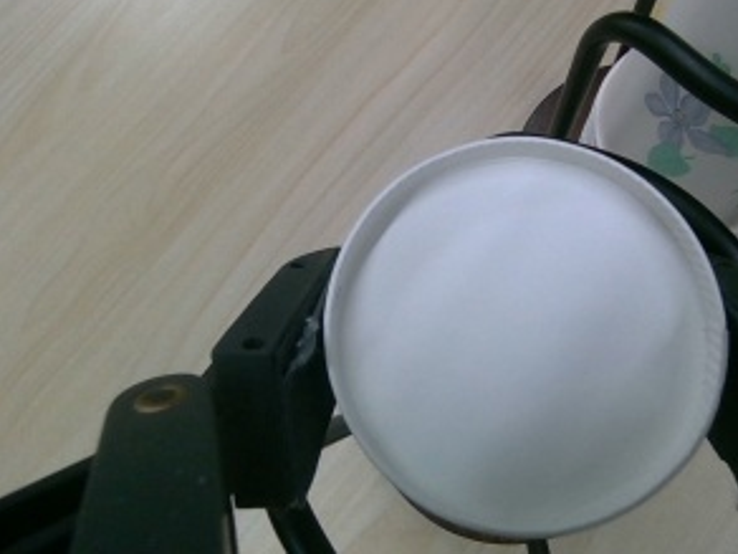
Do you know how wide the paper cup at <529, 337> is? approx. 2.1 inches
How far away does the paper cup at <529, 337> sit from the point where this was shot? approx. 2.9 inches
